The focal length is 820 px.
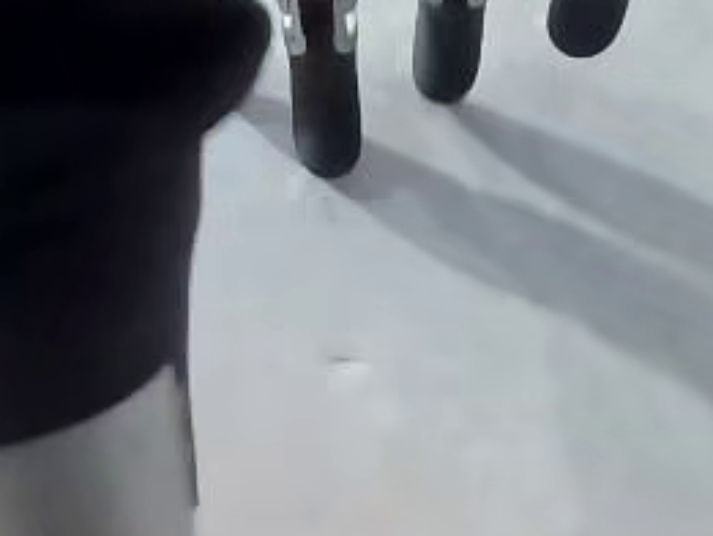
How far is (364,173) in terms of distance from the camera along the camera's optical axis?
0.16 m

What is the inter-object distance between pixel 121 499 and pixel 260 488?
0.11 meters

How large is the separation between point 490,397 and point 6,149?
13.4cm

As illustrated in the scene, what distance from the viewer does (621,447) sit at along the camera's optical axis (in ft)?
0.56

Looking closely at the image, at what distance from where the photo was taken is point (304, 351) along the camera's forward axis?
0.16 m

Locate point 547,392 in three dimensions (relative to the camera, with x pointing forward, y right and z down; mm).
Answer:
(169, 39, 26)

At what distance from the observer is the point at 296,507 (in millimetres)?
165

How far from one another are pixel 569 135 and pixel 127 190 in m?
0.13

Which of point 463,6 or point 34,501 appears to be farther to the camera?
point 463,6

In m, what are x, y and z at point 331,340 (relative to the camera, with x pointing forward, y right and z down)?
(0.164, -0.005, 0.014)

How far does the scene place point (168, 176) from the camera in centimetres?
5.6

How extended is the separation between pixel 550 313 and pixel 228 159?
72mm

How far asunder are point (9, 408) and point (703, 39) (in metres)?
0.16

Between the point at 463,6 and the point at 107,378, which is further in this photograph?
the point at 463,6

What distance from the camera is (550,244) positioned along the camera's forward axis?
0.17 meters

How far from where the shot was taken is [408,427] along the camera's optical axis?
0.547ft

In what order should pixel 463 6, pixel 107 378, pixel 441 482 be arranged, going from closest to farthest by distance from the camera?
pixel 107 378
pixel 463 6
pixel 441 482

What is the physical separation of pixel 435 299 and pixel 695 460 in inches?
2.59

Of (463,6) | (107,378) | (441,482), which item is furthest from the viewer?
(441,482)

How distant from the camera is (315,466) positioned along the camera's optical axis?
16.5 centimetres

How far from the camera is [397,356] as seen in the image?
6.52 inches

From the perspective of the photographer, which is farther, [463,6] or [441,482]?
[441,482]

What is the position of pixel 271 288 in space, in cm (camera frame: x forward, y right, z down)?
(16.2, -1.7, 0.4)
